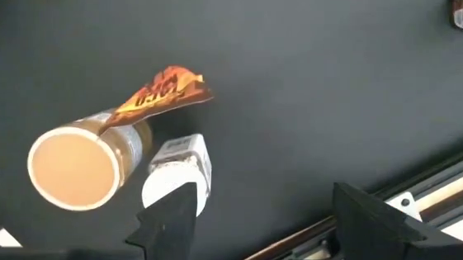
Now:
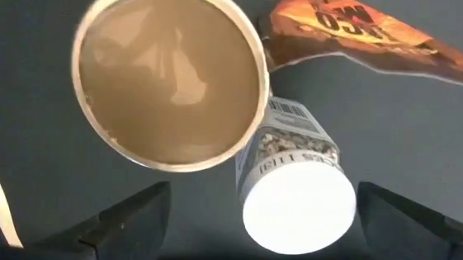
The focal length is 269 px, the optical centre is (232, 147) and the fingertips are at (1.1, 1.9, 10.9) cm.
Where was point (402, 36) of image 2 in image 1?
[180, 85]
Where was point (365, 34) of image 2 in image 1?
[157, 97]
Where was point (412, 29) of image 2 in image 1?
[191, 75]
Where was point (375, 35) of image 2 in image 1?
[163, 94]
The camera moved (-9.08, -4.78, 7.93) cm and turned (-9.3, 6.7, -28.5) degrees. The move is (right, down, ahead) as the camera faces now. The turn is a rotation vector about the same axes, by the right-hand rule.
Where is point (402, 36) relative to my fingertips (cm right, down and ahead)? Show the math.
Same point in image 1: (180, 85)
Lens distortion: small
Corrected for the turn = (180, 85) rotated by (9.3, -6.7, 28.5) degrees = (194, 9)
Parallax in x = 194 - 402 = -208 px
Pixels from centre = 194 - 232 = -38 px
Depth = (focal length * move right - pixels from centre * move ahead) / parallax = (269 * (-9.08) - (-38) * 7.93) / (-208) = (-2442.52 - (-301.34)) / (-208) = -2141.18 / (-208) = 10.3 cm
Right of the camera = (x - centre x) * depth / focal length = (402 - 232) * 10.3 / 269 = 6.5 cm
Down from the camera = (y - centre y) * depth / focal length = (36 - 147) * 10.3 / 269 = -4.3 cm
Offset = (right, down, depth) - fingertips = (6.5, -4.3, 10.3) - (1.1, 1.9, 10.9) = (5.4, -6.2, -0.6) cm
Between the fingers? no
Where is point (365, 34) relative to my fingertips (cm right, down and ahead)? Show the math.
Same point in image 1: (157, 97)
Lens distortion: small
Corrected for the turn = (157, 97) rotated by (9.3, -6.7, 28.5) degrees = (166, 8)
Parallax in x = 166 - 365 = -199 px
Pixels from centre = 166 - 232 = -66 px
Depth = (focal length * move right - pixels from centre * move ahead) / parallax = (269 * (-9.08) - (-66) * 7.93) / (-199) = (-2442.52 - (-523.38)) / (-199) = -1919.14 / (-199) = 9.6 cm
Right of the camera = (x - centre x) * depth / focal length = (365 - 232) * 9.6 / 269 = 4.7 cm
Down from the camera = (y - centre y) * depth / focal length = (34 - 147) * 9.6 / 269 = -4.0 cm
Offset = (right, down, depth) - fingertips = (4.7, -4.0, 9.6) - (1.1, 1.9, 10.9) = (3.6, -5.9, -1.3) cm
Between the fingers? no
